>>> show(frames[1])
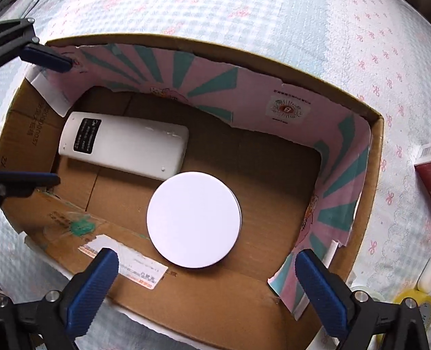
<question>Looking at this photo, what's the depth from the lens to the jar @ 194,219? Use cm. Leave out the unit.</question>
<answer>14.0</answer>
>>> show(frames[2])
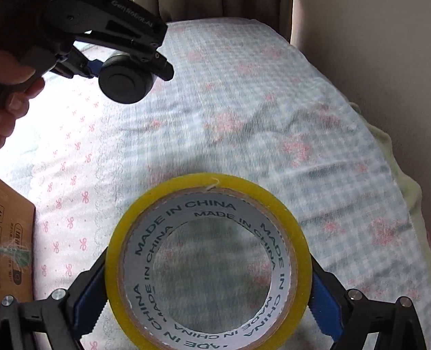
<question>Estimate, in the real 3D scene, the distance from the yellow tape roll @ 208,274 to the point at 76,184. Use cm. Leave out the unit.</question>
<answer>19.8</answer>
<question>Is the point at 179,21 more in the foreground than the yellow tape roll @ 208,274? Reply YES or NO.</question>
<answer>NO.</answer>
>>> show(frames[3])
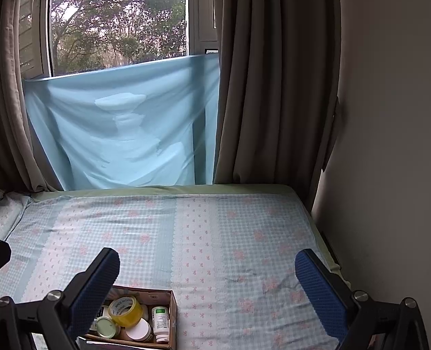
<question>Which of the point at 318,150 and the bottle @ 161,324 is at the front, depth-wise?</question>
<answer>bottle @ 161,324</answer>
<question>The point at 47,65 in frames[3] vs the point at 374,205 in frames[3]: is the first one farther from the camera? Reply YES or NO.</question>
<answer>YES.</answer>
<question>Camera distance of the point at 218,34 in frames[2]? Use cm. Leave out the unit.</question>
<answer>44.5</answer>
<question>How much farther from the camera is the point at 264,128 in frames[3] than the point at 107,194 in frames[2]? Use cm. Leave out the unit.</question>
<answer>68.8</answer>
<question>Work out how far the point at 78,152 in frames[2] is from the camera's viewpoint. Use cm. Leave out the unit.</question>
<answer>25.8</answer>
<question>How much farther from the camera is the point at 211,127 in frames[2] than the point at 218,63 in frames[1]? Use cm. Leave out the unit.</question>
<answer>14.8</answer>
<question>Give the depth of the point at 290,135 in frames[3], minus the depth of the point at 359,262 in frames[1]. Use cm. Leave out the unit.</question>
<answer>76.5</answer>
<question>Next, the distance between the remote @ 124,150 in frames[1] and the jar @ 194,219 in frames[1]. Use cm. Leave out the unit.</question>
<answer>10.1</answer>
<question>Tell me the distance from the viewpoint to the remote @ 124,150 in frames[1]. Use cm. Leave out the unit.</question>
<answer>18.4</answer>
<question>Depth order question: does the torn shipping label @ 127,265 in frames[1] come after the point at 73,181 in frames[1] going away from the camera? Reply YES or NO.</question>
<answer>NO.</answer>
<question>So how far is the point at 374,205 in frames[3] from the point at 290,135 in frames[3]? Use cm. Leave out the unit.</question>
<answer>49.0</answer>
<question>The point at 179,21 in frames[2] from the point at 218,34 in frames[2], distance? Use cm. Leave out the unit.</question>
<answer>17.8</answer>
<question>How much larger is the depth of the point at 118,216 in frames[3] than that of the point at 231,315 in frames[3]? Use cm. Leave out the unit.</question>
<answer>34.0</answer>
